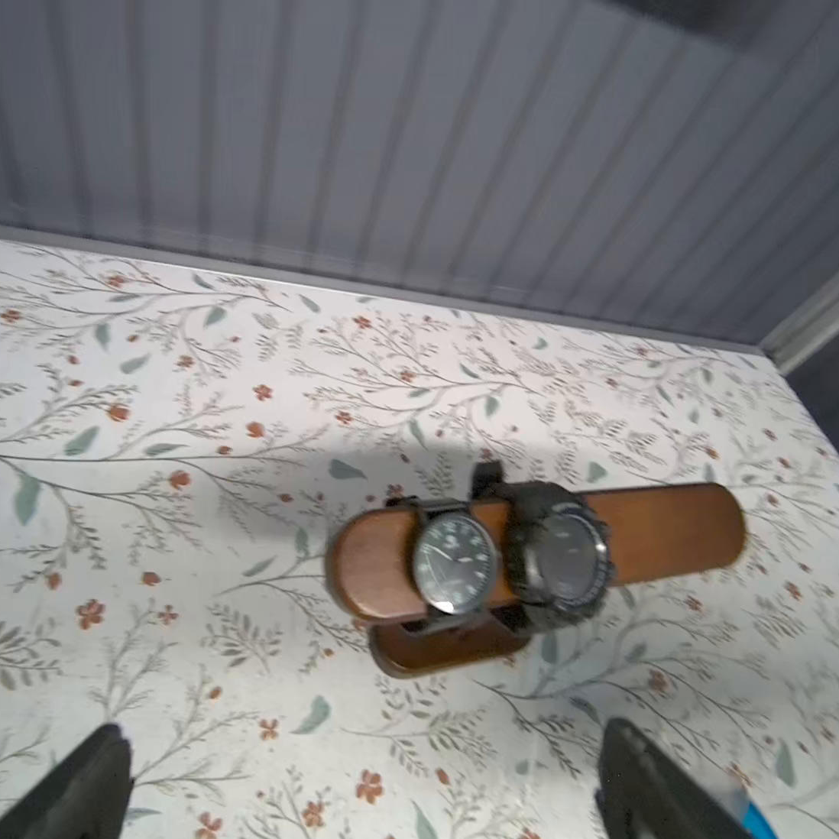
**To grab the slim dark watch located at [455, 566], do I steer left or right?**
Right

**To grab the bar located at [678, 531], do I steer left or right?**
Right

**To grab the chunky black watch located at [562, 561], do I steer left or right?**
Right

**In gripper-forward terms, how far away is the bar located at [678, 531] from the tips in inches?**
About 6.6 inches

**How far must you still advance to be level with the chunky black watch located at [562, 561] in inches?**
About 4.7 inches

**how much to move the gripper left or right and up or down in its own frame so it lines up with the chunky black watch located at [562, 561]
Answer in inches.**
3.6 inches right; 2.0 inches down

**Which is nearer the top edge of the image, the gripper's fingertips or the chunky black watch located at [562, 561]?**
The chunky black watch located at [562, 561]

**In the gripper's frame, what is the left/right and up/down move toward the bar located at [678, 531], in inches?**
6.9 inches right; 2.8 inches down

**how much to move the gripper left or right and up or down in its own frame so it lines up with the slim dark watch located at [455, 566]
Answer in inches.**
1.7 inches right; 1.9 inches down

